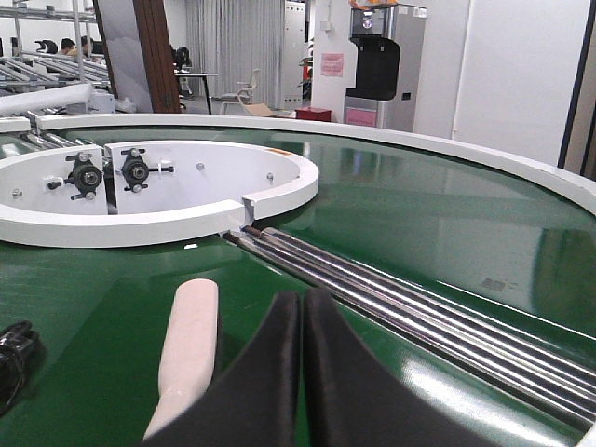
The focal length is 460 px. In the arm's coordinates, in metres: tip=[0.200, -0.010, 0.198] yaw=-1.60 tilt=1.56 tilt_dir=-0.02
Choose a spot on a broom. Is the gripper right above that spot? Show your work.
Broom: pixel (191, 345)
Spot straight below the gripper: below the image
Error right in the image ≈ -0.068 m
Error up in the image ≈ 0.168 m
Image right, in the arm's axes = (cos(yaw), sin(yaw)) = (cos(-1.60), sin(-1.60)) = (-0.029, -1.000)
Image up, in the arm's axes = (-sin(yaw), cos(yaw)) = (1.000, -0.029)
Move = error right · image right + error up · image up = -0.068 · (-0.029, -1.000) + 0.168 · (1.000, -0.029) = (0.170, 0.063) m
New position = tip + move = (0.200, -0.010) + (0.170, 0.063) = (0.370, 0.053) m
Distance to move = √(0.170² + 0.063²) = 0.181 m
Lined up (within 0.02 m)? 0.181 ≥ 0.02, so no
